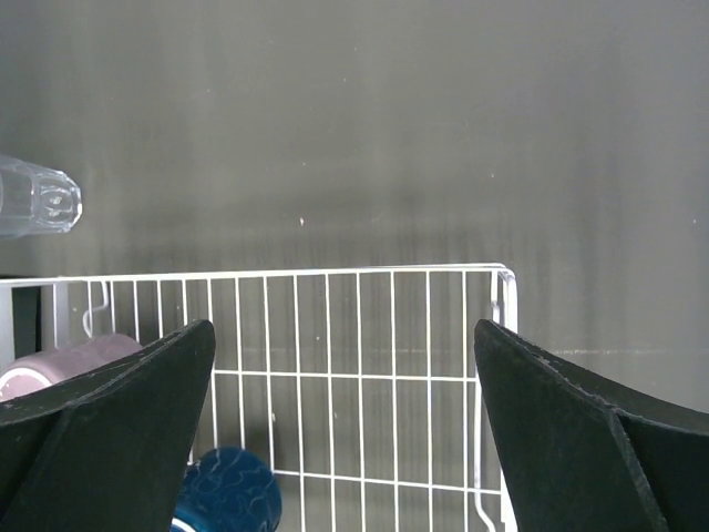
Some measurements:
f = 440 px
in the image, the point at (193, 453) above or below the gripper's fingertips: below
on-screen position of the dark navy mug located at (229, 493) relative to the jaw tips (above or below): below
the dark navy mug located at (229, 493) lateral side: left
